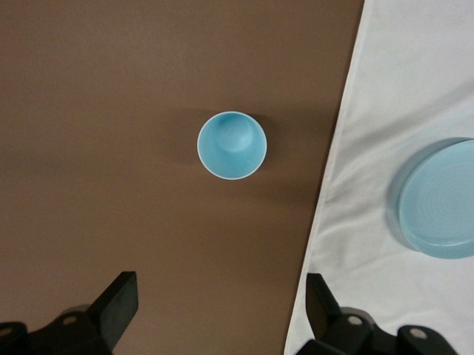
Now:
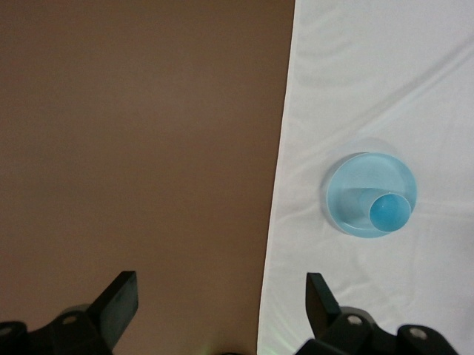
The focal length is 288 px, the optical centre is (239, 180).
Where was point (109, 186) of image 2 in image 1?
[68, 180]
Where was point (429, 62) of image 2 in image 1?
out of view
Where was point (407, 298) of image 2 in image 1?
out of view
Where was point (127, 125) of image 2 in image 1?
[92, 85]
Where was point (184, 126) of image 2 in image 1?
[186, 88]
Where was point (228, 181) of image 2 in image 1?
[253, 176]
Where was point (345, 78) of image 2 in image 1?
[457, 13]
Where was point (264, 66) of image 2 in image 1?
out of view
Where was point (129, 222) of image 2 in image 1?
[103, 232]
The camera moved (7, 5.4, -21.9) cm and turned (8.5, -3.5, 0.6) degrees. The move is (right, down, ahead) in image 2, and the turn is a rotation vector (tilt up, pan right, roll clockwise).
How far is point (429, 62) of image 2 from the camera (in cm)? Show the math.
Match in image 1: out of view, so can't triangulate
Depth ≈ 55.9 cm
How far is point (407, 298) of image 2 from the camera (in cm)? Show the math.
Match in image 1: out of view, so can't triangulate
Depth ≈ 64.8 cm
